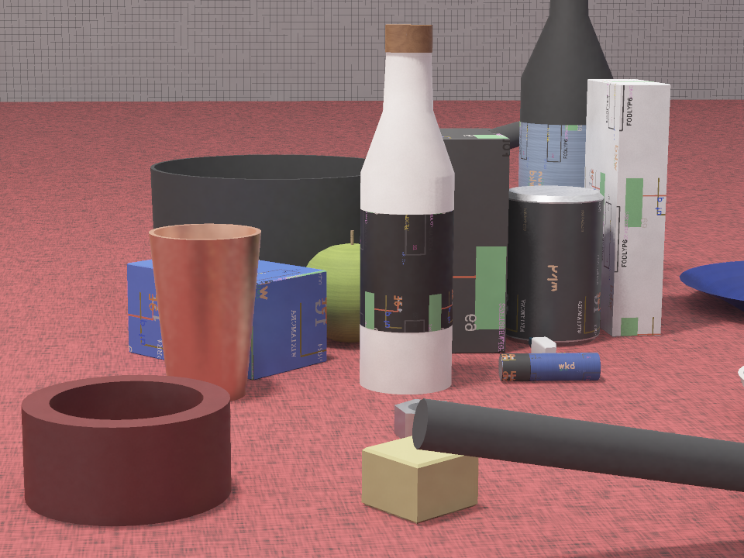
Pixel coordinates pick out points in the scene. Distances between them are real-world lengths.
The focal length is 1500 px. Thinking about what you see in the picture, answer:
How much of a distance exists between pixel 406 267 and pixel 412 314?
0.098ft

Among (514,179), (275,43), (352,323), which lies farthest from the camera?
(275,43)

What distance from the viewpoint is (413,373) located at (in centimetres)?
94.6

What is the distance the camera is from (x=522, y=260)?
1082 mm

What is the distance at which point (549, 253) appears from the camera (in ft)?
3.517

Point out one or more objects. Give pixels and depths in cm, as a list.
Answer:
- box (629, 198): 110.3 cm
- plug (542, 345): 103.8 cm

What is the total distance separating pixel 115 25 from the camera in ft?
12.963

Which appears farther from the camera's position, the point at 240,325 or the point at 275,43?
the point at 275,43

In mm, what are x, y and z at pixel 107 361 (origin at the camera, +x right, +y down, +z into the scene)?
(-183, 57, 1033)

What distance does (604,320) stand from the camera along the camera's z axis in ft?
3.739

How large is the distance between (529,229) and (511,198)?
0.028 m

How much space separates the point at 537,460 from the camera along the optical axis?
64.8 cm

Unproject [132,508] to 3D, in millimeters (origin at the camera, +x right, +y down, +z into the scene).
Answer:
(-112, 108, 703)

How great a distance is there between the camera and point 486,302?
1.057 metres

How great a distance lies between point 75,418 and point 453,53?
11.408 feet

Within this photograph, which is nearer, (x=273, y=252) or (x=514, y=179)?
(x=273, y=252)

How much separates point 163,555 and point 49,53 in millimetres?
3434

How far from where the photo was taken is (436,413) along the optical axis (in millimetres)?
634
